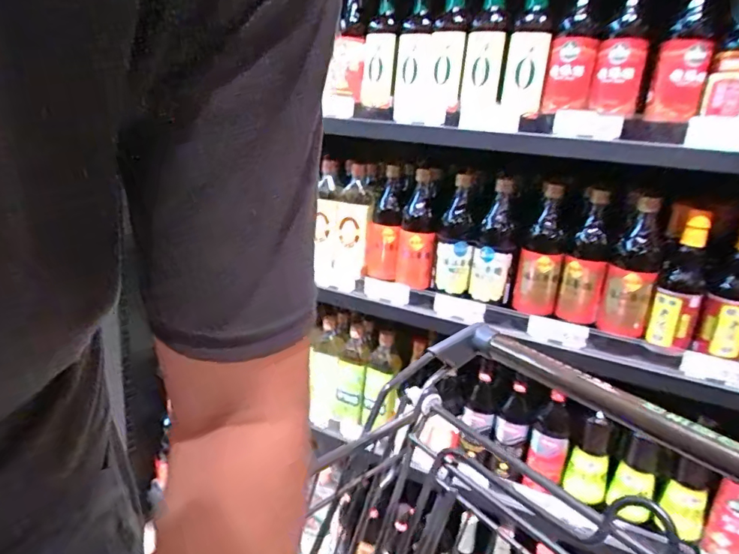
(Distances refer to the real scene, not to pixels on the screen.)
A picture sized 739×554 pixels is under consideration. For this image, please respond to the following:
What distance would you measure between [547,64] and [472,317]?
0.414m

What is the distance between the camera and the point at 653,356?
733 millimetres

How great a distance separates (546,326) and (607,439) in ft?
0.709

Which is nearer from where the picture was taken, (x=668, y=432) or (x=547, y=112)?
(x=668, y=432)

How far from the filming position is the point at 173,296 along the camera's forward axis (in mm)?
226

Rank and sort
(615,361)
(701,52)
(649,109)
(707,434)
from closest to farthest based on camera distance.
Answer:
1. (707,434)
2. (701,52)
3. (649,109)
4. (615,361)

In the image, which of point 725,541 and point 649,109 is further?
point 725,541

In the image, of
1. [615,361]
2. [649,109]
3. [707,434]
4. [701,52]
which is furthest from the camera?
[615,361]

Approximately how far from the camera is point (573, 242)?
31.40 inches

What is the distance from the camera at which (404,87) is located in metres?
0.829

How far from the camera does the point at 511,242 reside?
2.774ft

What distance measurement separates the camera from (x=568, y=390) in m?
0.471

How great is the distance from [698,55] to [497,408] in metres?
0.620

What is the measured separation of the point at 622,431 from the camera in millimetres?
789

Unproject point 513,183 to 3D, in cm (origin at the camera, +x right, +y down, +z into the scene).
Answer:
(24.5, -15.9, 83.8)

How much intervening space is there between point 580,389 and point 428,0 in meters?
0.653

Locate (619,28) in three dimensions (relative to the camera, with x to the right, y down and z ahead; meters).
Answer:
(0.336, -0.334, 0.660)

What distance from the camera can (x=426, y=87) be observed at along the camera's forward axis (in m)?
0.806

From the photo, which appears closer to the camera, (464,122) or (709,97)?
(709,97)

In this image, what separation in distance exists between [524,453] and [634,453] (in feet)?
0.577

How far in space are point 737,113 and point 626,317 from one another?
1.055ft

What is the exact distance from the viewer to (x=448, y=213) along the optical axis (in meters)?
0.863

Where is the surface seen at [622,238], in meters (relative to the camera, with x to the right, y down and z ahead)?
(0.383, -0.059, 0.745)
